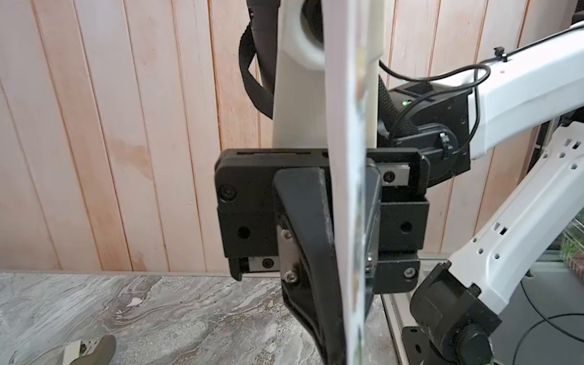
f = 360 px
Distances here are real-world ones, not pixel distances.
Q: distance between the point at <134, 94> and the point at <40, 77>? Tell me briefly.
The distance is about 12.9 centimetres.
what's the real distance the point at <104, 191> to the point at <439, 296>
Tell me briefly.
approx 57.3 centimetres
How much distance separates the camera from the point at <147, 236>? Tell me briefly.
Approximately 69.4 centimetres.
